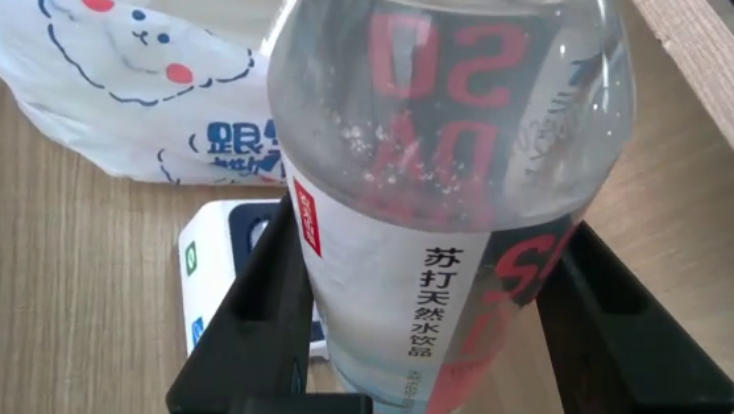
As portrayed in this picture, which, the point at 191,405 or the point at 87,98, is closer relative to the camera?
the point at 191,405

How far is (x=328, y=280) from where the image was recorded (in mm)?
85

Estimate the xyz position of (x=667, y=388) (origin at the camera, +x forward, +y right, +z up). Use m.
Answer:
(0.064, 0.046, -0.027)

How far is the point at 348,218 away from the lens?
0.217 ft

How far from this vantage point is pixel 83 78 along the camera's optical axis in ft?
0.755

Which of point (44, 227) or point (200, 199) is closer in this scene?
point (44, 227)

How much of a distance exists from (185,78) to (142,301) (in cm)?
13.3

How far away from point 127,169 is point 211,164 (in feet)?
0.160

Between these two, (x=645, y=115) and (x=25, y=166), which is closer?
(x=25, y=166)

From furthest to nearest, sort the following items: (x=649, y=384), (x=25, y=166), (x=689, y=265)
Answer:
1. (x=689, y=265)
2. (x=25, y=166)
3. (x=649, y=384)

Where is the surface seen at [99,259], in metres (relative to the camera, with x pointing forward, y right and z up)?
(0.259, -0.158, -0.031)

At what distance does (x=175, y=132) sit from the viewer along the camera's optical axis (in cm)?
26.4

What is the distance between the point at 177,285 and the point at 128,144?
0.091m

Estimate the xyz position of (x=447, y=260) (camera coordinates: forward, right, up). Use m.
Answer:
(0.067, 0.013, -0.008)

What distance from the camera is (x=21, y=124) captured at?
0.271m

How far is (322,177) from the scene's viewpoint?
0.066 metres

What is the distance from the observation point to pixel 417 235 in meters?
0.063

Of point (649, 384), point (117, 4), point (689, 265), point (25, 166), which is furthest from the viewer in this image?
point (689, 265)

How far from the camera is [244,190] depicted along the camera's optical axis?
0.327m

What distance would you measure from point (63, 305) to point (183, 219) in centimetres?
8.4

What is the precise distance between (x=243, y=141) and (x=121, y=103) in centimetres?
7.1

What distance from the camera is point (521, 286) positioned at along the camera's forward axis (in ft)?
0.264

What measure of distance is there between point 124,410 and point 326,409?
224 mm
